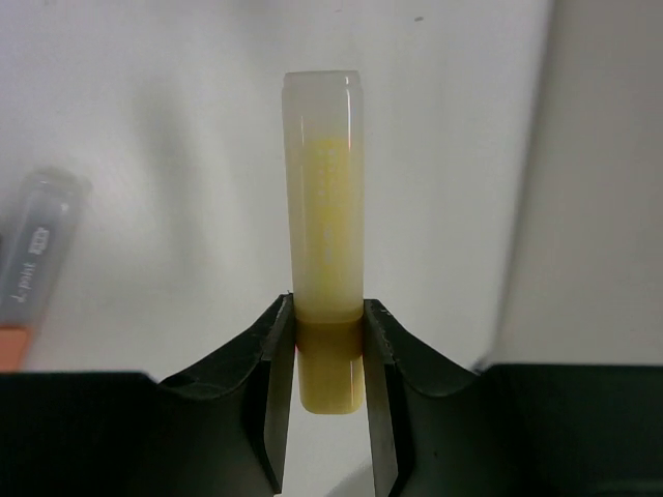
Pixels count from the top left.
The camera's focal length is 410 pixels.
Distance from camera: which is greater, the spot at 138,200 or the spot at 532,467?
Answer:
The spot at 138,200.
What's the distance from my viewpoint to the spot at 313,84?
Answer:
About 117 mm.
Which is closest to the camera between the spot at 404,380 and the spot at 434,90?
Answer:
The spot at 404,380.
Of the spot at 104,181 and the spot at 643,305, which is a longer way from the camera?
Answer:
The spot at 643,305.
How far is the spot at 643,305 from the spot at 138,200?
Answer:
About 473 mm.
